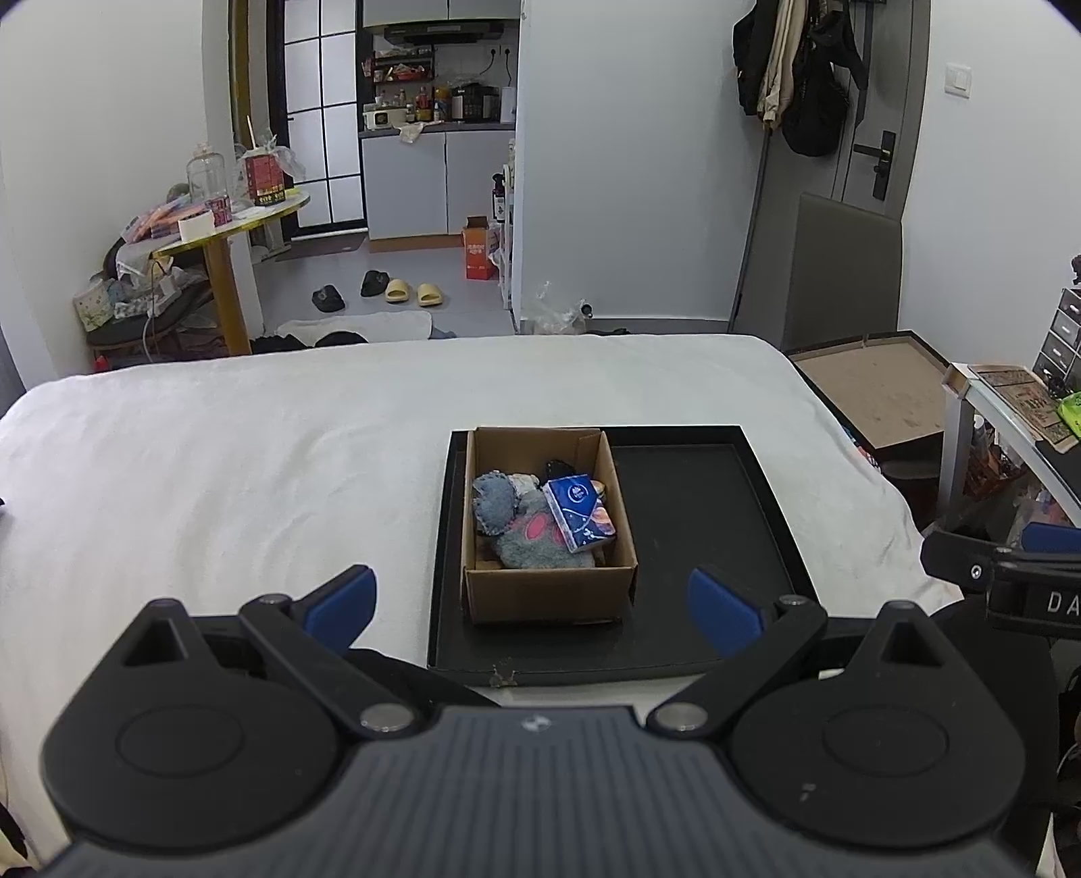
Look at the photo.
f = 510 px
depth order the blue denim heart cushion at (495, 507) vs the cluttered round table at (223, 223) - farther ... cluttered round table
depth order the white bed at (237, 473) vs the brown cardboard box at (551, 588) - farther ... white bed
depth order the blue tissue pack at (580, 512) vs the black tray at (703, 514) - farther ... black tray
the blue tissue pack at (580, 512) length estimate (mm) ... 74
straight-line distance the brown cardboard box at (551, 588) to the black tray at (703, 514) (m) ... 0.261
